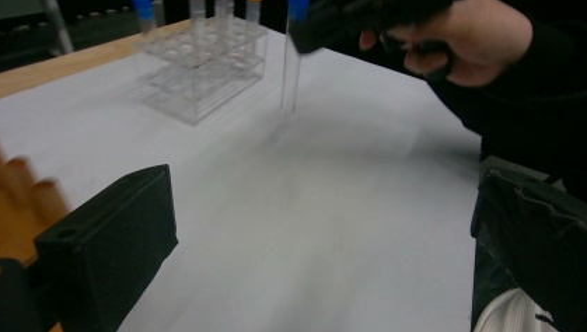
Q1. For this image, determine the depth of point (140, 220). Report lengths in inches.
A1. 2.8

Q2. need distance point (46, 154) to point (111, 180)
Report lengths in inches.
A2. 2.8

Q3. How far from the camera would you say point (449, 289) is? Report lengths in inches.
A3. 9.4

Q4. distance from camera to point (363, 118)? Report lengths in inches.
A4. 16.2

